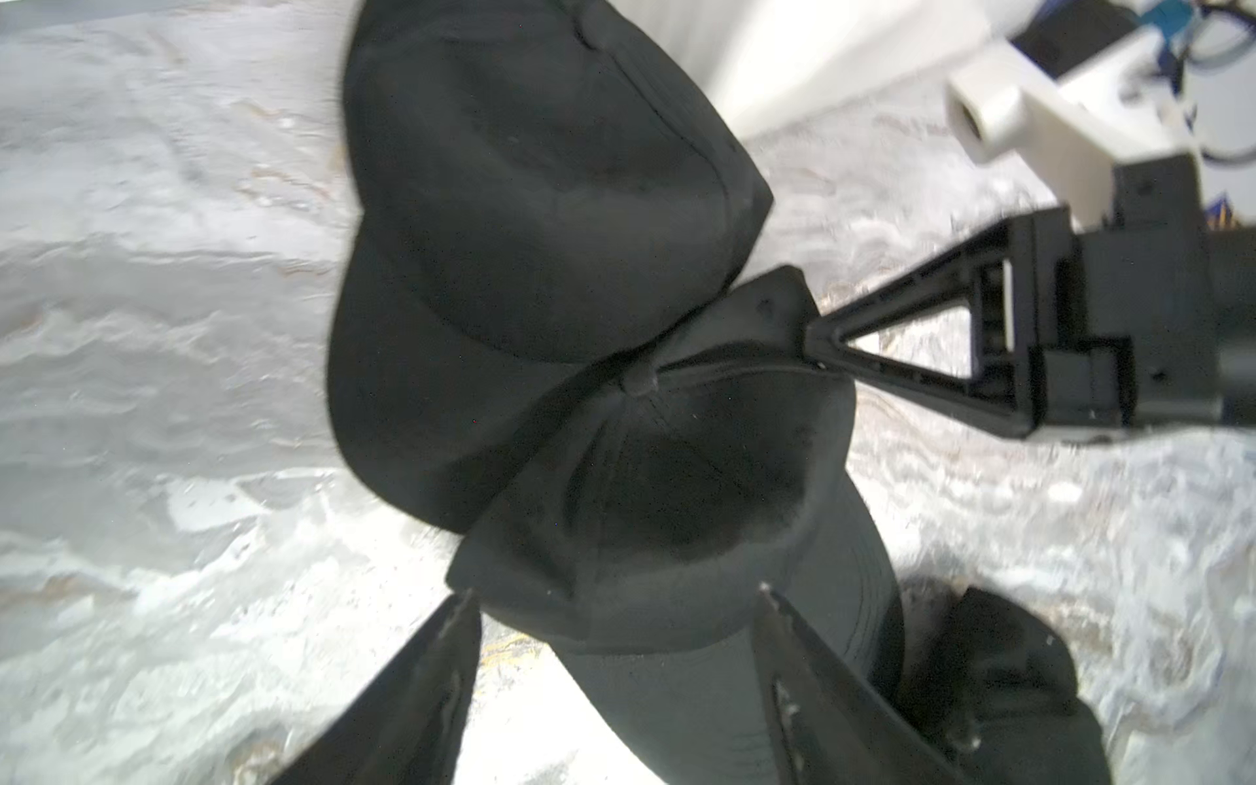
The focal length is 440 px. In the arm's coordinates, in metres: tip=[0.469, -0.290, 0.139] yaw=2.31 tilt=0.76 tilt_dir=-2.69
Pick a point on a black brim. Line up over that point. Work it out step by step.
Black brim: at (682, 707)
Going straight down, the gripper lands at: (578, 578)
Gap right in the picture ≈ 0.061 m
Gap up in the picture ≈ -0.064 m
Picture right, in the arm's axes = (cos(yaw), sin(yaw)) = (cos(2.31), sin(2.31)) = (-0.674, 0.739)
Picture up, in the arm's axes = (-sin(yaw), cos(yaw)) = (-0.739, -0.674)
Move = gap right × picture right + gap up × picture up = 0.061 × (-0.674, 0.739) + (-0.064) × (-0.739, -0.674) = (0.006, 0.088) m
New position = tip + move = (0.469, -0.290) + (0.006, 0.088) = (0.475, -0.202) m
Length of the move = √(0.006² + 0.088²) = 0.088 m
Already lined up (within 0.02 m)? 0.088 ≥ 0.02, so no
